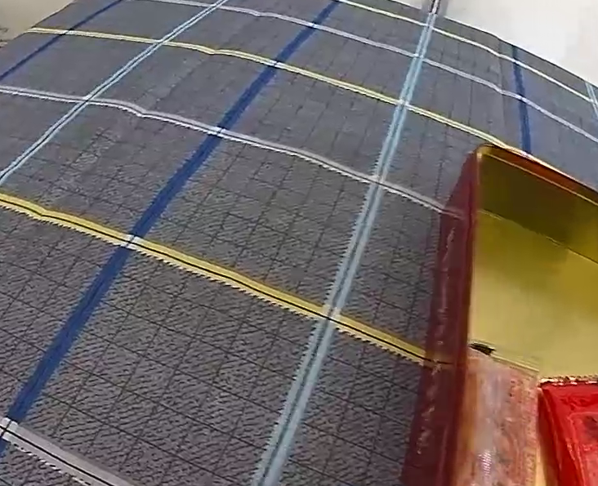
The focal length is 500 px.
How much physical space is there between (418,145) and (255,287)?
0.176 m

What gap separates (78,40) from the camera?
40.8 centimetres

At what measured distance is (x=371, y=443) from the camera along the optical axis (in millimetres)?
192

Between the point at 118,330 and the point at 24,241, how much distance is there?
0.082 m

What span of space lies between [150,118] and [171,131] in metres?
0.023

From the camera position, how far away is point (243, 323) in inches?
8.69

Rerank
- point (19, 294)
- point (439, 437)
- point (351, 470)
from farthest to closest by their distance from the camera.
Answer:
1. point (19, 294)
2. point (351, 470)
3. point (439, 437)

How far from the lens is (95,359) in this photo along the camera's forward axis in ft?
0.646

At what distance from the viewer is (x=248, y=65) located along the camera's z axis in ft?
1.276

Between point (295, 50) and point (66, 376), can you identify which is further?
point (295, 50)

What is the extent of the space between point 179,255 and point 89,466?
0.112m

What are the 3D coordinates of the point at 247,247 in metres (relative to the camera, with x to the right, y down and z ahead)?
(-0.026, 0.002, 0.252)

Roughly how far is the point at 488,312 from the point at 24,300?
0.232m

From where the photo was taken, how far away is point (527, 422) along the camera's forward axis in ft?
0.620

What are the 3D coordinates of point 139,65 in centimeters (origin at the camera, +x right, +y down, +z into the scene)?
(-12.1, -14.8, 37.5)

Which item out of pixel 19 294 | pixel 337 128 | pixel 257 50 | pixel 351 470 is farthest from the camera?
pixel 257 50

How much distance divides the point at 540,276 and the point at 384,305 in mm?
109

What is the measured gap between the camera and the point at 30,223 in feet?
0.807

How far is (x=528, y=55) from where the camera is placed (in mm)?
548

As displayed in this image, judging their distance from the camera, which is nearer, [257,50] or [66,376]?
[66,376]

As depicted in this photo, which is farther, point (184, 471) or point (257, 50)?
point (257, 50)

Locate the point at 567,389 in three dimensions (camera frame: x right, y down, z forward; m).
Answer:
(0.134, 0.063, 0.214)

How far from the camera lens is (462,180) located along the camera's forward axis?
26.2 cm
